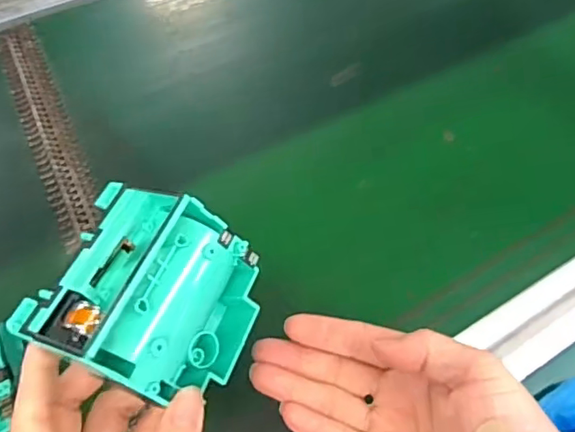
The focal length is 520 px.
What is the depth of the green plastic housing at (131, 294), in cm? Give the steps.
Edge pixels: (38, 290), (228, 382)
Actual span ~ 9.1 cm
Apparent span = sqrt((228 - 38)**2 + (382 - 290)**2) = 211 px
Depth = focal length * actual span / apparent span = 520 * 9.1 / 211 = 22.4 cm
